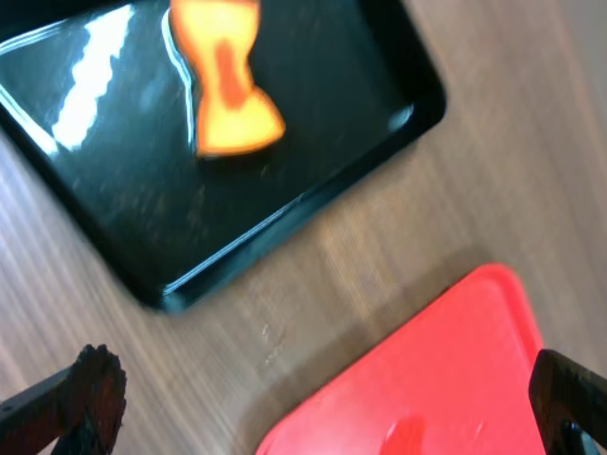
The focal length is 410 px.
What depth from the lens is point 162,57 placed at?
270mm

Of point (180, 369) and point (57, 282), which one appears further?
point (180, 369)

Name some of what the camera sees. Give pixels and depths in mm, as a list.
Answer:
- glossy black tray (138, 215): 264 mm

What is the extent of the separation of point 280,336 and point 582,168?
39.2 cm

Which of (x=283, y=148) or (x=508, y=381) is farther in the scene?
(x=508, y=381)

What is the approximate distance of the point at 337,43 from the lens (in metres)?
0.320

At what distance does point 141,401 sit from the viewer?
0.268 metres

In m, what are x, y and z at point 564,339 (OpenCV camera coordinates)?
(0.288, 0.123, 0.432)

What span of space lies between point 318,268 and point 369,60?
6.83 inches

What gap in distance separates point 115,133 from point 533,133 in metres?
0.390

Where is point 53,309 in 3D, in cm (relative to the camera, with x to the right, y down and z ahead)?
(-14.7, 4.8, 24.9)

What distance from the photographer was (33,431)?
0.071 m

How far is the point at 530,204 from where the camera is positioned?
0.412 meters

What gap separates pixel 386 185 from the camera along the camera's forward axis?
0.342m

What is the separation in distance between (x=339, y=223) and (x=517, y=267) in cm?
21.0

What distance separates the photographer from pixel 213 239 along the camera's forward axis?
282 millimetres

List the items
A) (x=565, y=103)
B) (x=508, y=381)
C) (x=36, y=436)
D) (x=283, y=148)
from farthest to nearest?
(x=565, y=103) > (x=508, y=381) > (x=283, y=148) > (x=36, y=436)

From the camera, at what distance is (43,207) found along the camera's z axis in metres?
0.247
